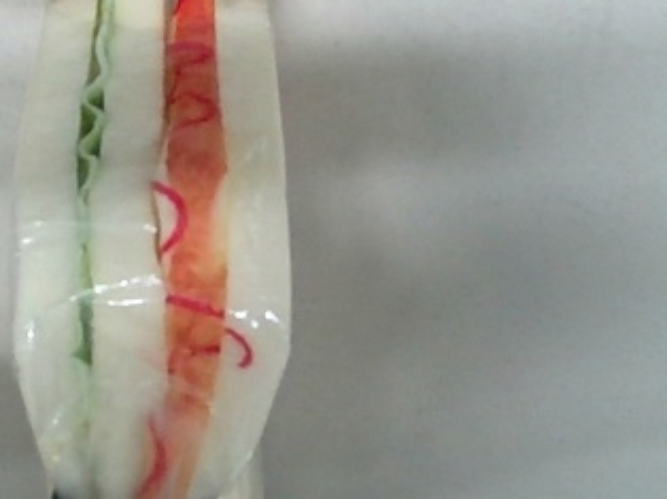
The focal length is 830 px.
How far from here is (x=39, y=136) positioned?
0.154 metres

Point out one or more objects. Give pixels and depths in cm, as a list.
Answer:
- cream tray (585,230): 23.0 cm
- sandwich (149,249): 14.3 cm

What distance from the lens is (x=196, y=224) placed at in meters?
0.147

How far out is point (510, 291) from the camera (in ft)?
0.761

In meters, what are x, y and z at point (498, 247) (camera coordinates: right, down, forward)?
(0.043, -0.001, 0.227)

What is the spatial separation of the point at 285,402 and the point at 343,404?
0.016 metres

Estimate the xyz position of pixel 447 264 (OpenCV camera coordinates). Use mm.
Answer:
(29, 4, 226)

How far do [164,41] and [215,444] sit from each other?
0.084 metres

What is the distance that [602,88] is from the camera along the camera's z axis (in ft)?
0.715

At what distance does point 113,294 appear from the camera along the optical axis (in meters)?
0.138

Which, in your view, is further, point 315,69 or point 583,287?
point 583,287

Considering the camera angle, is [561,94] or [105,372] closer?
[105,372]

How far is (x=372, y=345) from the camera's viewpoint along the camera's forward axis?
0.755ft

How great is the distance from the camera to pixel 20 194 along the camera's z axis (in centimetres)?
14.7

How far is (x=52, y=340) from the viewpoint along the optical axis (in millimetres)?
135

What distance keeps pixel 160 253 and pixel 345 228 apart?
0.082 meters

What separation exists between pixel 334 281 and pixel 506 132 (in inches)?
2.29

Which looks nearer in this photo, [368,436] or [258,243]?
[258,243]
